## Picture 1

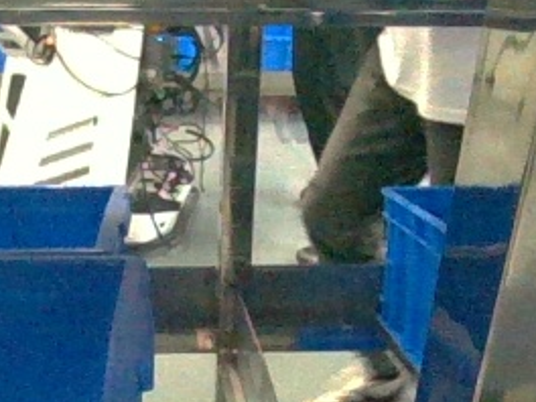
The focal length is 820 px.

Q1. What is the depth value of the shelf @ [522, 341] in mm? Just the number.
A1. 192

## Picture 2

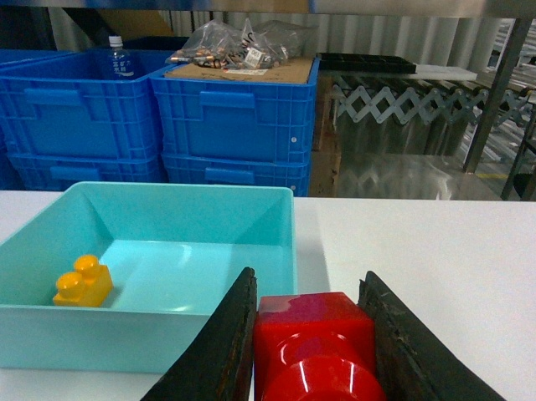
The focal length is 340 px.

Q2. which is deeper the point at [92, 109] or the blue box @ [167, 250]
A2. point at [92, 109]

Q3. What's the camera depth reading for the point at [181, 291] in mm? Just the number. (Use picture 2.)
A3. 434

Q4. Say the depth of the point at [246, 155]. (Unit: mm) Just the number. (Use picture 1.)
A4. 960

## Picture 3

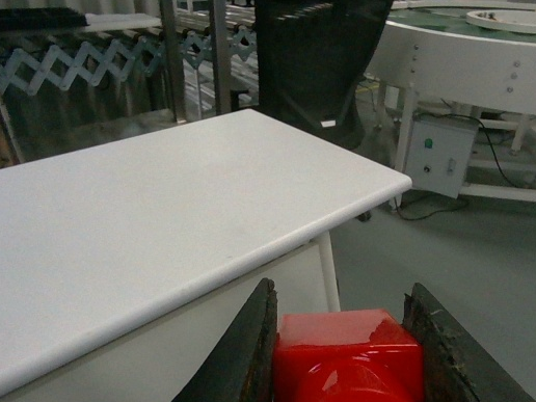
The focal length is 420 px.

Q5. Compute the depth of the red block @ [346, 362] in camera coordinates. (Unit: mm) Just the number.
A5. 79

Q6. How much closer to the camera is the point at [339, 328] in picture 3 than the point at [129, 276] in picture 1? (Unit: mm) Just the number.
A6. 490

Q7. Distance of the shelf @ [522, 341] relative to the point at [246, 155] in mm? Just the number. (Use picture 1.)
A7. 777

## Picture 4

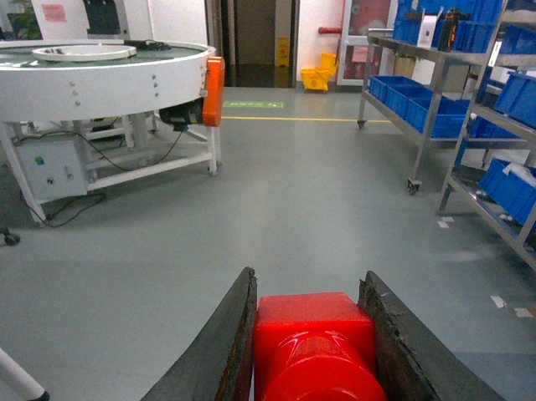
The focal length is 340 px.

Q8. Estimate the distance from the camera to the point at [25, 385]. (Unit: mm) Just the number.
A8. 959

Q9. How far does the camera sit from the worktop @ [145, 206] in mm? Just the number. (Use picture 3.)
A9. 649

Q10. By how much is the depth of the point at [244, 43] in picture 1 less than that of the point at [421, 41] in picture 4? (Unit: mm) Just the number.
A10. 1463

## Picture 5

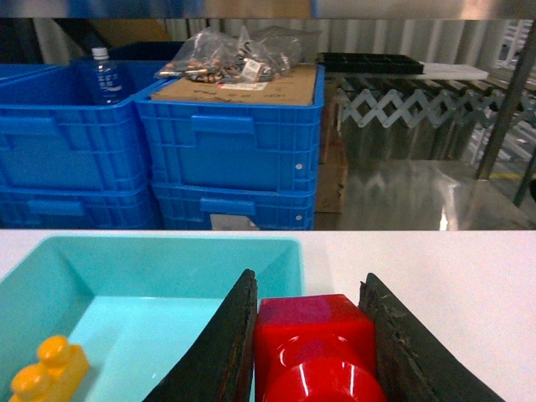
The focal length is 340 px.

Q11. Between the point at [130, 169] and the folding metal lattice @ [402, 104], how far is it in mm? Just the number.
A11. 1226

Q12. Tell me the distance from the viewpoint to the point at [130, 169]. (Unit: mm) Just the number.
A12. 600

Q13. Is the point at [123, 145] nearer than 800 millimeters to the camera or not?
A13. Yes.

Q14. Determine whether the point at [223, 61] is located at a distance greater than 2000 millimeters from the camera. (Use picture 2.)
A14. No.

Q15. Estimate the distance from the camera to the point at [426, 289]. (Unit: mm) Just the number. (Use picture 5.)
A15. 481

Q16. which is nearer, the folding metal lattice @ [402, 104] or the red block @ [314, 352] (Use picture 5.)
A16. red block

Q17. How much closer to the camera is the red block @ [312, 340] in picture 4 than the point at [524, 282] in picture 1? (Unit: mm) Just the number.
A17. 105

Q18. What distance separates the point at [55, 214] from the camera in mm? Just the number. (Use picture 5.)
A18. 639

